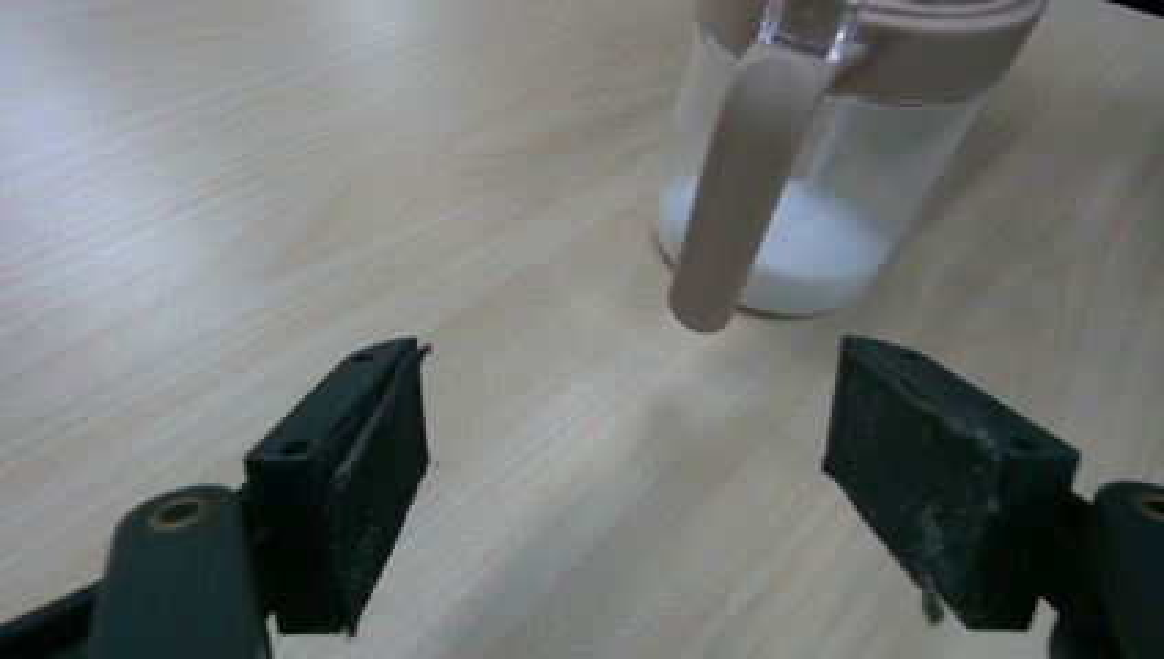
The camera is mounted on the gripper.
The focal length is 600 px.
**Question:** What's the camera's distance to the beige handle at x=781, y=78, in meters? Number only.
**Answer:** 0.114

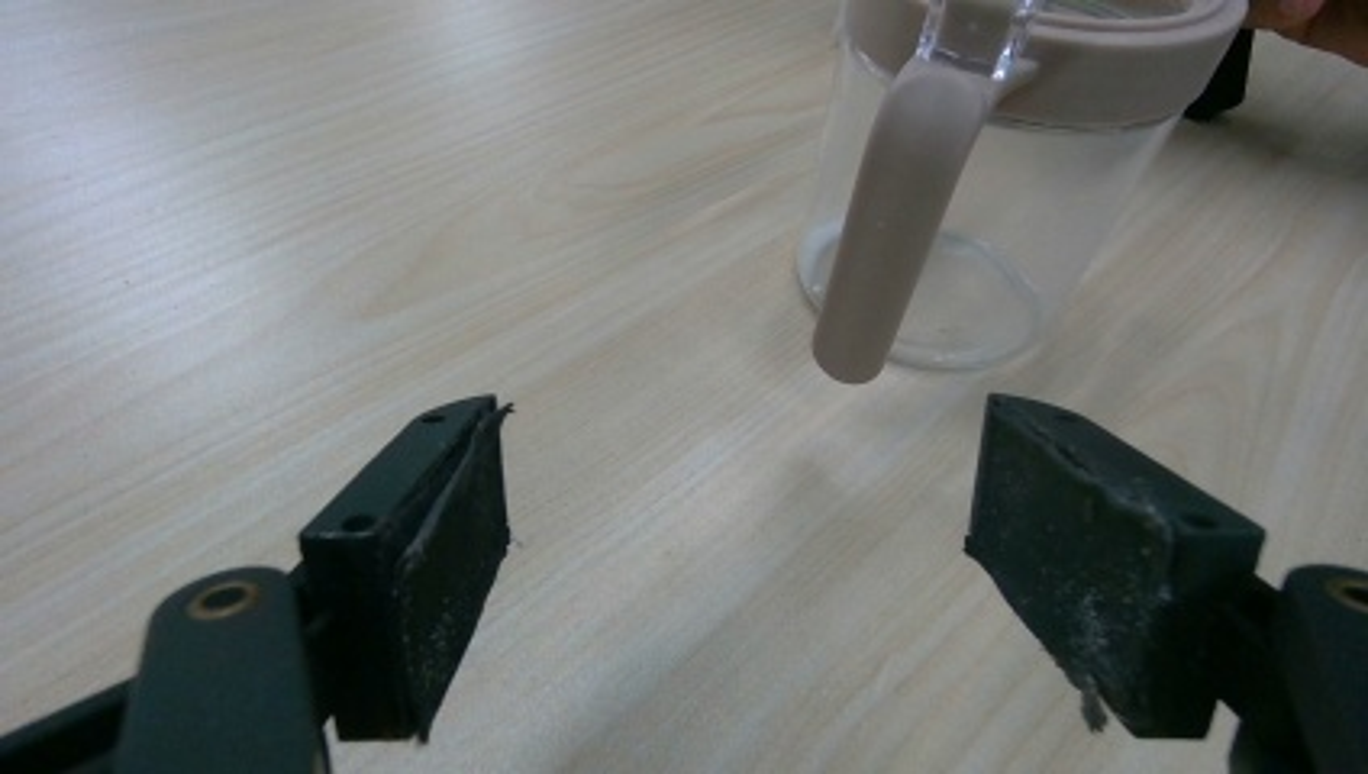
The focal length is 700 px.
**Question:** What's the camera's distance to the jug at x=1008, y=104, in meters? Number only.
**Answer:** 0.135

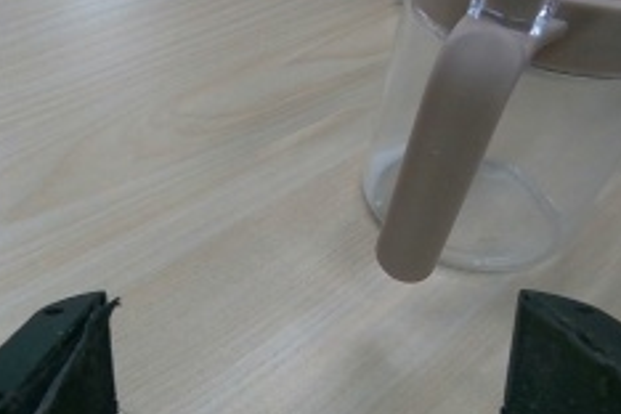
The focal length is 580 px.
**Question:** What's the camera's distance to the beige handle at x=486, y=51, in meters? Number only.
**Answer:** 0.122

